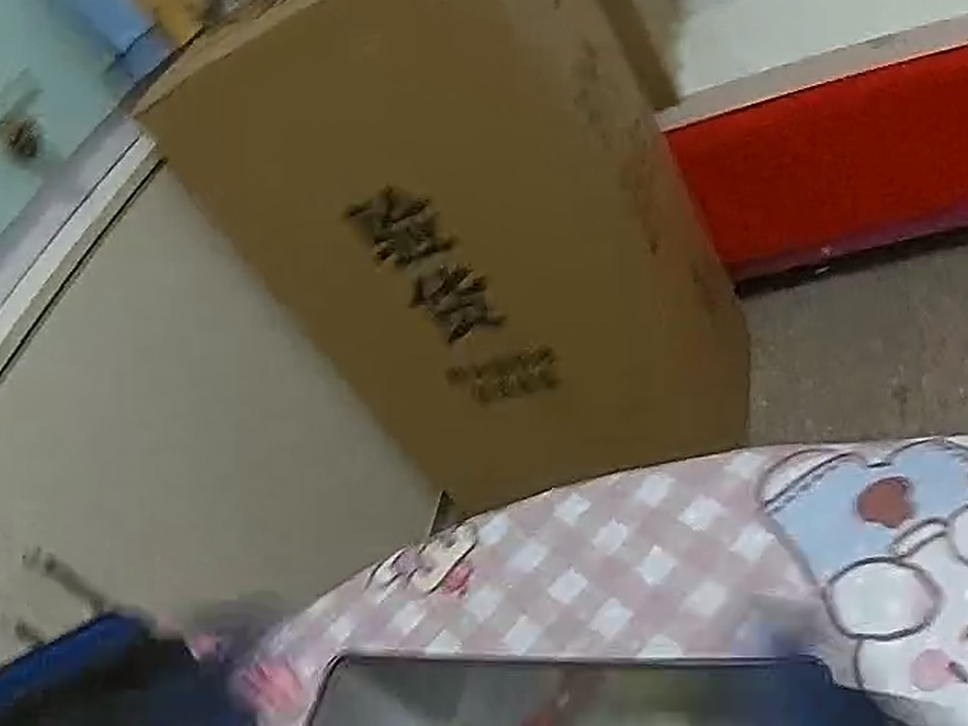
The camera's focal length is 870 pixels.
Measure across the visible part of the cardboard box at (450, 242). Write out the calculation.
Actual span: about 49.8 cm
Endpoints: (303, 323), (656, 130)
Apparent span = sqrt((656 - 303)^2 + (323 - 130)^2) = 402 px
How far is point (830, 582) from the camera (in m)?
0.248
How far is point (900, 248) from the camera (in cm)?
129.0
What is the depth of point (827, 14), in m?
1.144
